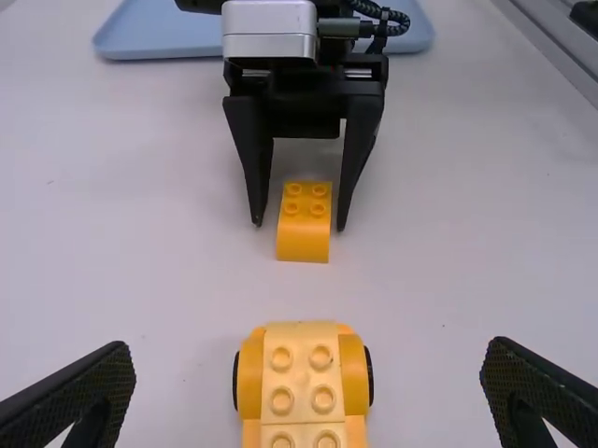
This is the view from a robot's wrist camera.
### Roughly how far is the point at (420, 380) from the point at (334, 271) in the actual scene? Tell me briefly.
The actual distance between the point at (420, 380) and the point at (334, 271) is close to 7.6cm.

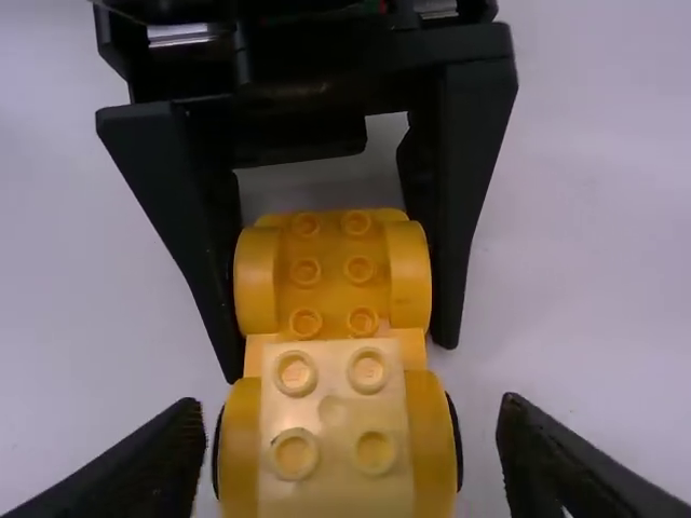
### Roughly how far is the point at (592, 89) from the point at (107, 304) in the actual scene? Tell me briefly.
The actual distance between the point at (592, 89) and the point at (107, 304) is close to 22.5cm.

